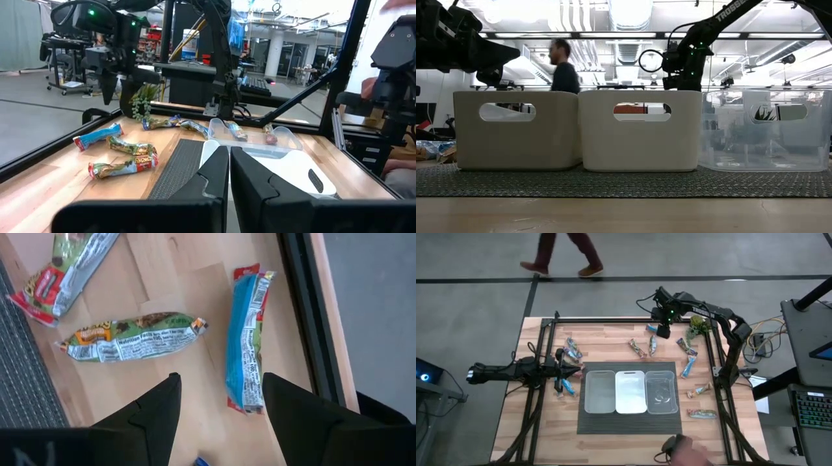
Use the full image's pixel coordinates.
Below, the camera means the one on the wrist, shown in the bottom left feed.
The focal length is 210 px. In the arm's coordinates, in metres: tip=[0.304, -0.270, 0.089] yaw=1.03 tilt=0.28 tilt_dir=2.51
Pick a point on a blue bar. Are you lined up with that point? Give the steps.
Blue bar: at (245, 339)
Going straight down, the gripper lands at: (215, 360)
Offset right in the image ≈ 0.023 m
Offset up in the image ≈ 0.020 m
Image right, in the arm's axes = (cos(yaw), sin(yaw)) = (cos(1.03), sin(1.03)) = (0.515, 0.857)
Image up, in the arm's axes = (-sin(yaw), cos(yaw)) = (-0.857, 0.515)
Move = offset right × image right + offset up × image up = 0.023 × (0.515, 0.857) + 0.020 × (-0.857, 0.515) = (-0.005, 0.030) m
Goal = tip + move = (0.304, -0.270) + (-0.005, 0.030) = (0.299, -0.240) m
Distance to move = √((-0.005)² + 0.030²) = 0.030 m
Lined up (within 0.02 m)? 0.030 ≥ 0.02, so no
